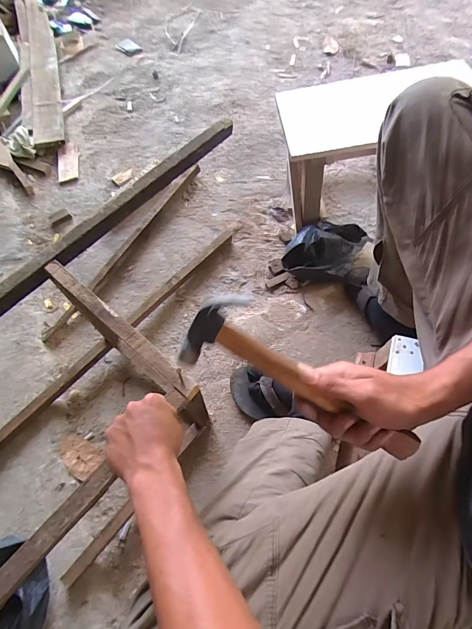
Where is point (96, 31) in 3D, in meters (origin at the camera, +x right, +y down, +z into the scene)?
(-0.585, -1.186, 1.415)

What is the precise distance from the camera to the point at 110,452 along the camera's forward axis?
1.203 feet

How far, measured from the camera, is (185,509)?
30.4 cm

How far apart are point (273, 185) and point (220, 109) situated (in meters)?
0.38

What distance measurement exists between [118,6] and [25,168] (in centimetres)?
100.8

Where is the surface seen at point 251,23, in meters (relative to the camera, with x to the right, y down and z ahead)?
(0.062, -1.149, 1.347)

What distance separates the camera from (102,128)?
3.841 feet

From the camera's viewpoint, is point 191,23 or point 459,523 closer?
point 459,523

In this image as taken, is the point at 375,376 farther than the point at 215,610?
Yes

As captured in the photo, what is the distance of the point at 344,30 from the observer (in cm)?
130.0

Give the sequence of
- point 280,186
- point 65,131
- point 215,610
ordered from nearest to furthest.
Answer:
point 215,610 < point 280,186 < point 65,131

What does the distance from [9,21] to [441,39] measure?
179.8cm

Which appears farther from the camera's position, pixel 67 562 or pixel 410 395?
pixel 67 562

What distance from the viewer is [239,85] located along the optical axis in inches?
47.41

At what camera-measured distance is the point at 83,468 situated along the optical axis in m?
0.68

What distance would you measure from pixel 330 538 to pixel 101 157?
119.3cm

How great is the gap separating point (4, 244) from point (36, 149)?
38.3 centimetres

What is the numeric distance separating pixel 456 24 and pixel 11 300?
1749 millimetres

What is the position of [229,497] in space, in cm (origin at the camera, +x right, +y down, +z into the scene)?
(-0.9, 25.0, 45.1)

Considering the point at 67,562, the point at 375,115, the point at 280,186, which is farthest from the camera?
the point at 280,186

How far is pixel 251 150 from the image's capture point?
1.08 m

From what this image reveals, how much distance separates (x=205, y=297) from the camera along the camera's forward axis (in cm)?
85.5

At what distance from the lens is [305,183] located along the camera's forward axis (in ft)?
2.54
